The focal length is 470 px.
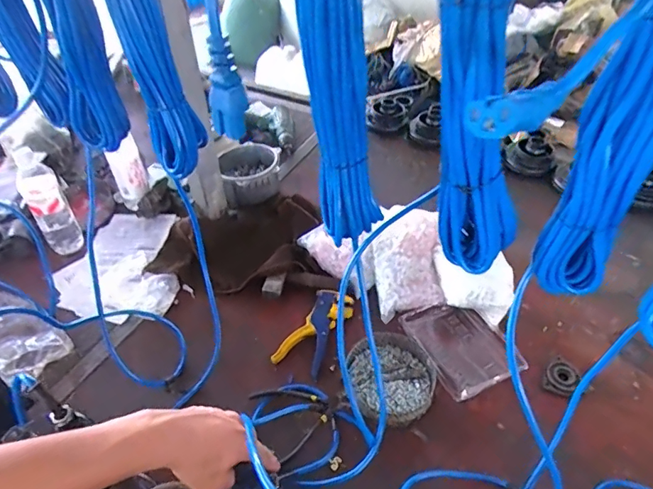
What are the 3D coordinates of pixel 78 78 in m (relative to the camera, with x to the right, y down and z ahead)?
(-0.303, -0.204, 0.577)

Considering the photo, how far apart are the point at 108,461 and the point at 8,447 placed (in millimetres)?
72

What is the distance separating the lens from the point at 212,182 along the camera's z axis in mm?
912

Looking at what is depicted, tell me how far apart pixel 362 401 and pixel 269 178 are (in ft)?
1.85

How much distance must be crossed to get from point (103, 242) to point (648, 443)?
101.7 centimetres

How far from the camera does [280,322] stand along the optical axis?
842 millimetres

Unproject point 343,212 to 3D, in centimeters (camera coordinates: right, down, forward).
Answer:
(1.8, -3.3, 47.6)

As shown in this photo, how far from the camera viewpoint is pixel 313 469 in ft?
2.14

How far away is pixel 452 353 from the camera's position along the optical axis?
2.663ft

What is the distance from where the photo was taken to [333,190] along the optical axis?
46.2 centimetres

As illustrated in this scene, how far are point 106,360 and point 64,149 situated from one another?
2.115 feet

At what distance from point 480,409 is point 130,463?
20.82 inches

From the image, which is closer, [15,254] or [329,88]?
[329,88]

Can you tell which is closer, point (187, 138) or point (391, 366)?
point (187, 138)

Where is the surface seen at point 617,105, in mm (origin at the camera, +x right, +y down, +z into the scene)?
(203, -97, 330)

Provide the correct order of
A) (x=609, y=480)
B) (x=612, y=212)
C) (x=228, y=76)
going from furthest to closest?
(x=609, y=480) > (x=612, y=212) > (x=228, y=76)

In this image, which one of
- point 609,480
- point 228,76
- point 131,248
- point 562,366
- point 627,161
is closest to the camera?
point 228,76

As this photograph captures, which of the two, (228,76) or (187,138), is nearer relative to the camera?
(228,76)

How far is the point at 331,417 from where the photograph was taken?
0.70 m

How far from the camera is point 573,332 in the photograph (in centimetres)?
82.9

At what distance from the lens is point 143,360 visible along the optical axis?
831mm

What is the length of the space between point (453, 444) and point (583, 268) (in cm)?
37.4

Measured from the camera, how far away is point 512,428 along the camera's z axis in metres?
0.71
